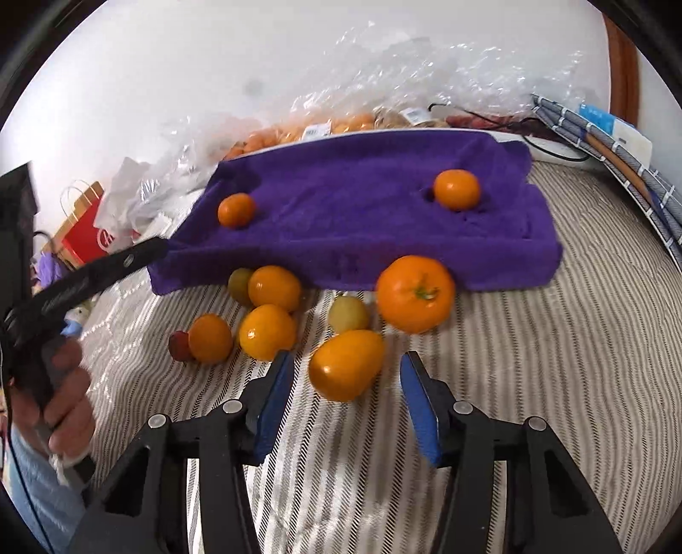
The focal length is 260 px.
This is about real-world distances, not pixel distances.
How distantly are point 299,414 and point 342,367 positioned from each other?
0.049 meters

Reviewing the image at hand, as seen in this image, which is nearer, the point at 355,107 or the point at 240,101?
the point at 355,107

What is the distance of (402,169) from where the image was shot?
0.257 m

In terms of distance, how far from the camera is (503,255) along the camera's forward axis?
0.129 metres

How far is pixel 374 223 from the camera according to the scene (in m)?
0.210

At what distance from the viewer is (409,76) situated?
309mm

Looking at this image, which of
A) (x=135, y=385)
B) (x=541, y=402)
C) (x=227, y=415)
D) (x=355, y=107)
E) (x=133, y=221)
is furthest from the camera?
(x=133, y=221)

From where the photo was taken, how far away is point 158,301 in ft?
0.733

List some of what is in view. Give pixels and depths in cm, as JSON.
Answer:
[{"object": "oval orange fruit", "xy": [346, 365], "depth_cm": 10.5}, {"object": "striped bed", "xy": [533, 362], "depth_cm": 11.5}]

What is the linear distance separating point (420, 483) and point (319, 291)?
0.137 metres

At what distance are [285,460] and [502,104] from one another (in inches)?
17.30

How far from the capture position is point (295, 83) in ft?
1.209

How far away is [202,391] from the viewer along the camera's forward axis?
148 mm

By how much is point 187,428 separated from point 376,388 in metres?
0.094

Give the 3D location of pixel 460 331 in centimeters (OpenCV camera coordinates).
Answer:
(6.6, 2.4, 14.0)

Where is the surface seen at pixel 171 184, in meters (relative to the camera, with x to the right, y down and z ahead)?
(-0.263, -0.158, 0.308)

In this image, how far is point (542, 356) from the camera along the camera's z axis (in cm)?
11.6

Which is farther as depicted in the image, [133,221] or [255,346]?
[133,221]
